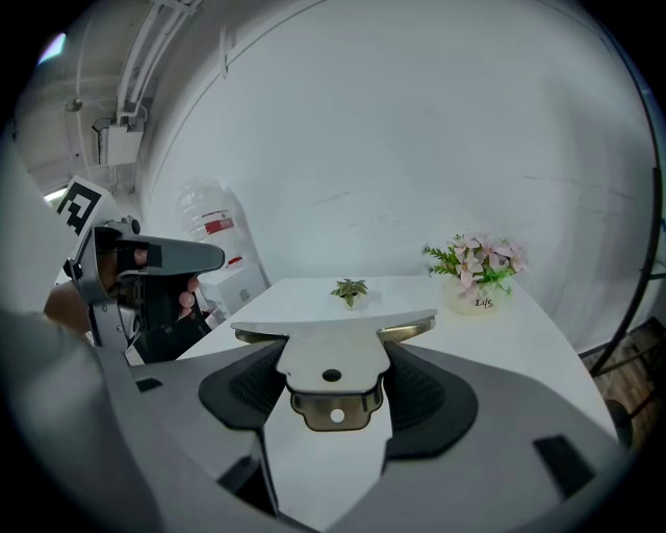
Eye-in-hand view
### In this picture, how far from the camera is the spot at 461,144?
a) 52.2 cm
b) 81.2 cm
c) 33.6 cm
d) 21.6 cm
c) 33.6 cm

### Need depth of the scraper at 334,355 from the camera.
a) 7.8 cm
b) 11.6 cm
a) 7.8 cm

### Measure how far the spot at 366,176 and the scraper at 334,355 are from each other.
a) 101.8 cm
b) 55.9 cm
b) 55.9 cm

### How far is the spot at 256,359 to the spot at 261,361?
0.3 cm

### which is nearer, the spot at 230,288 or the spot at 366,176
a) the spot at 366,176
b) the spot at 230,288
a) the spot at 366,176

